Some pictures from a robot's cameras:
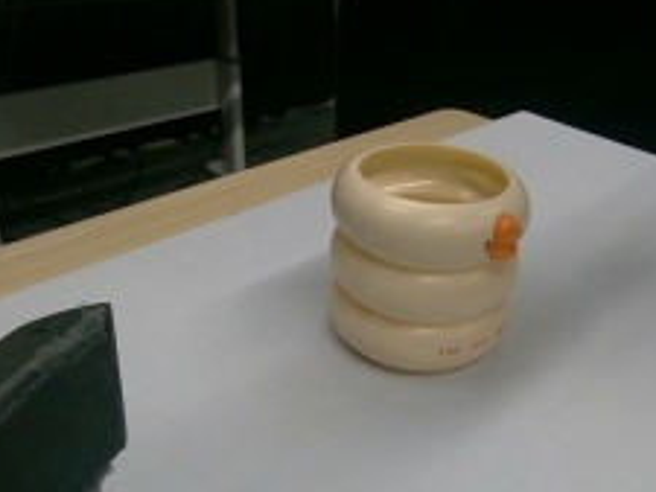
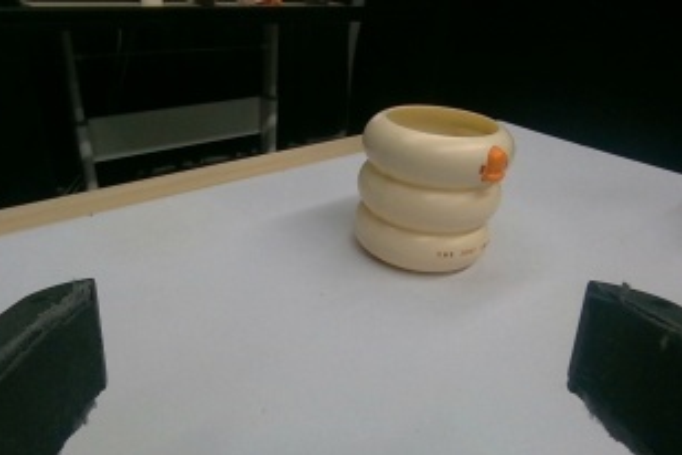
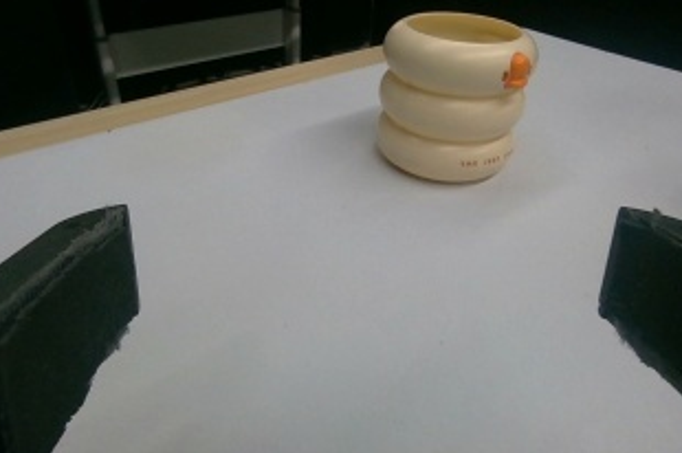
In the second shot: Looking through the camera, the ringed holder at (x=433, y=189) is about 31 cm away.
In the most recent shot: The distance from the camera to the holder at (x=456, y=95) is 30 cm.
